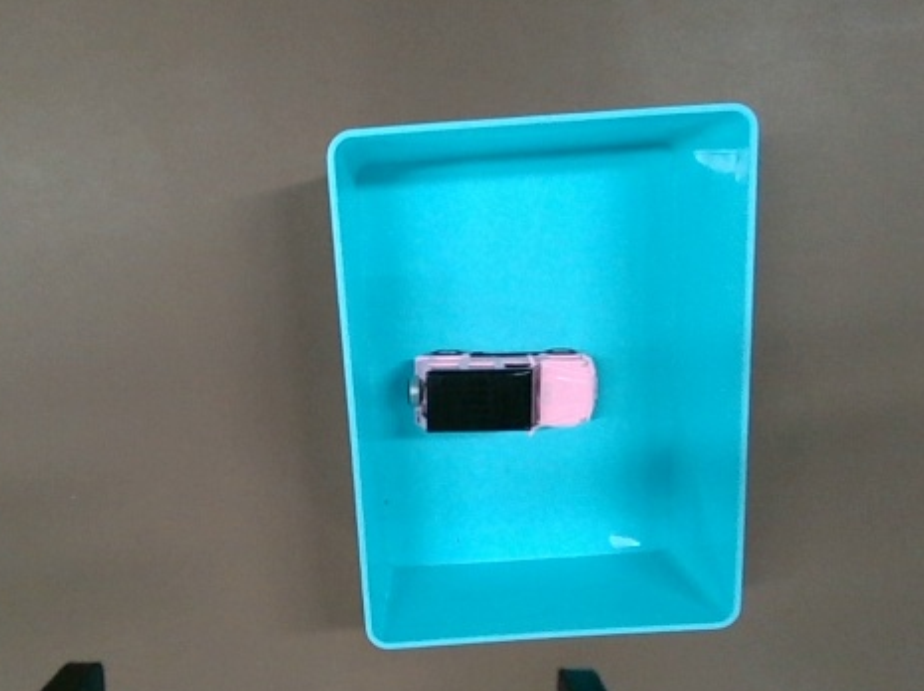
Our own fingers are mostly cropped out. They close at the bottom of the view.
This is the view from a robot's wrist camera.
Q: Vertical misalignment, gripper frame, to the jeep: how much and which way? Answer in a sentence.
A: In the end effector frame, the vertical misalignment between the approach axis and the jeep is 25 mm up.
Q: you're the gripper. is the bin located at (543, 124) less than 800 mm from your fingertips? Return a boolean.
A: true
Q: Would a move to the left bring the gripper in line with the jeep? Return a boolean.
A: false
Q: how far do I still have to push forward to be even with the jeep
Answer in a sentence.
A: Along the gripper's pointing direction, the jeep lies ahead of the fingertips by 356 mm.
